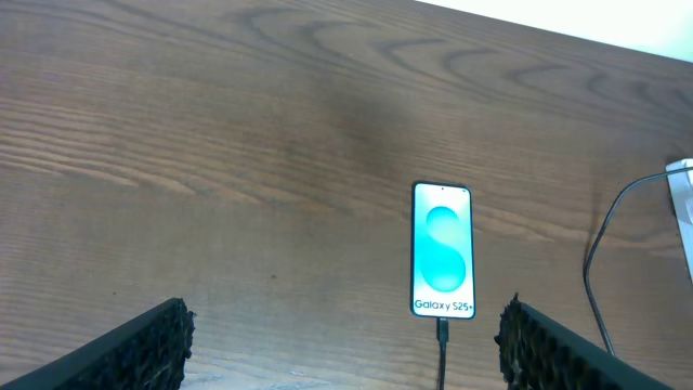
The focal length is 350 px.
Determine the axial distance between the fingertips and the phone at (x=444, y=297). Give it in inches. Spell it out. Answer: Nine inches
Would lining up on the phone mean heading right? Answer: Yes
